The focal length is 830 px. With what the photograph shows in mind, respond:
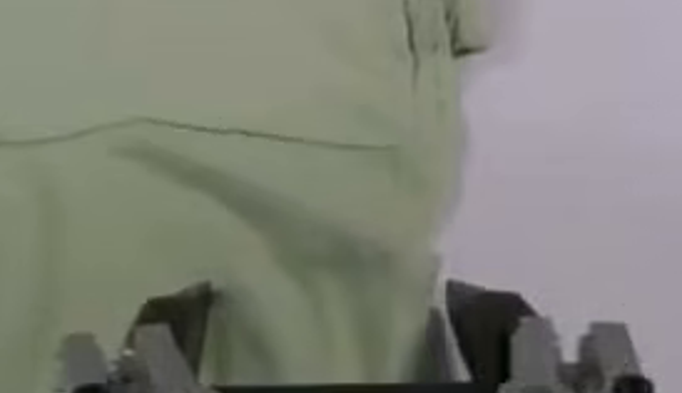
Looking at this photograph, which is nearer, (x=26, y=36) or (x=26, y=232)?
(x=26, y=232)

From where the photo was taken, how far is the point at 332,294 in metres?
0.25

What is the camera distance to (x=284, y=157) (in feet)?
0.99

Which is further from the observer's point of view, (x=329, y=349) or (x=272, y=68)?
(x=272, y=68)

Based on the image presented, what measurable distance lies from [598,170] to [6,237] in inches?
8.56

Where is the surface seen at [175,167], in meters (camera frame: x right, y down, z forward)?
(-0.057, -0.010, 0.282)

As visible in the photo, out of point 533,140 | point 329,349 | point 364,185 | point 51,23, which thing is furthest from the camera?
point 51,23

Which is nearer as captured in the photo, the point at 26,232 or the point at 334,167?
the point at 26,232

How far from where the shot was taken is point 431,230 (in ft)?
0.93

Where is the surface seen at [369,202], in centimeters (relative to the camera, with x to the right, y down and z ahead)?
(1.0, 0.2, 28.9)

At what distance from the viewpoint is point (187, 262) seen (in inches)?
9.84

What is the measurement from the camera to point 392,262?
256 mm

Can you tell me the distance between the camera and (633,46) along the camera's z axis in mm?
416

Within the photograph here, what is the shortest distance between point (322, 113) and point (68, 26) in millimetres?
138

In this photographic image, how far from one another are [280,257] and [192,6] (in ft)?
0.65

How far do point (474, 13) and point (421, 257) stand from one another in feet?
0.62

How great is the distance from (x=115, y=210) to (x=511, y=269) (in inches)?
5.12

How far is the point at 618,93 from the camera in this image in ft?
1.24

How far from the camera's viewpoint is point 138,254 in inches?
9.90

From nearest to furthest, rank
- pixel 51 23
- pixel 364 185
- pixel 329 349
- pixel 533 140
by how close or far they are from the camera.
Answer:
pixel 329 349 → pixel 364 185 → pixel 533 140 → pixel 51 23

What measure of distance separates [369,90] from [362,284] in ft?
0.41

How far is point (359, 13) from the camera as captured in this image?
0.41 m

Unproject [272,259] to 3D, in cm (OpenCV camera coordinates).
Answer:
(-2.1, 1.9, 25.4)
